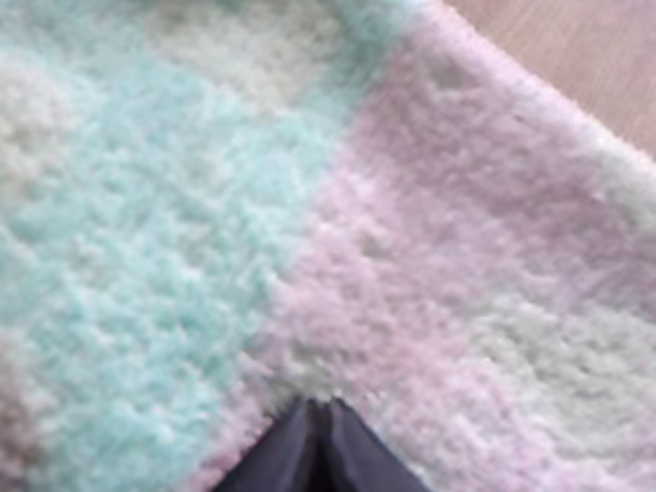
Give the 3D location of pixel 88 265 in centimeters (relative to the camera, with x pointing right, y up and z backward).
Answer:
(-3.2, -0.3, -12.1)

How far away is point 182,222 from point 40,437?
0.037 meters

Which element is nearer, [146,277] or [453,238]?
[146,277]

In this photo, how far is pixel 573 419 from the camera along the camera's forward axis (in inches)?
5.60

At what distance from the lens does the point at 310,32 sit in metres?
0.151

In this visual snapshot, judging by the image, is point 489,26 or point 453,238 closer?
point 453,238

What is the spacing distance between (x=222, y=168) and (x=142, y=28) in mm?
28

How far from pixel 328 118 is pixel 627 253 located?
2.18 inches

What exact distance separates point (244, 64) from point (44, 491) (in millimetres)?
74

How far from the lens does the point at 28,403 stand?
109 mm

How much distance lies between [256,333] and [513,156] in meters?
0.056

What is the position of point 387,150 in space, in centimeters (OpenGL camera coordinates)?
(1.0, 1.6, -14.8)

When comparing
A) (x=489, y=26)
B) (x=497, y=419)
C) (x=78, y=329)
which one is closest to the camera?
(x=78, y=329)

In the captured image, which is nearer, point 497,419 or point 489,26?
point 497,419

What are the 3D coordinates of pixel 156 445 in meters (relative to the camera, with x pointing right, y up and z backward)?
(-0.022, -0.025, -0.115)

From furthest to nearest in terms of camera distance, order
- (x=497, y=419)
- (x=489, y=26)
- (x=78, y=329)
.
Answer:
(x=489, y=26) → (x=497, y=419) → (x=78, y=329)

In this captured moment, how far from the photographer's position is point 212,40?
14.7cm

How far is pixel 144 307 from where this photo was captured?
12.2 cm

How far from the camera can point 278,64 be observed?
14.8cm

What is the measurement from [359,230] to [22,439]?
0.194 ft

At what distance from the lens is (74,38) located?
0.139 meters

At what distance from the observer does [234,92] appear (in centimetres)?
14.4

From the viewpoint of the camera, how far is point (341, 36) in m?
0.151
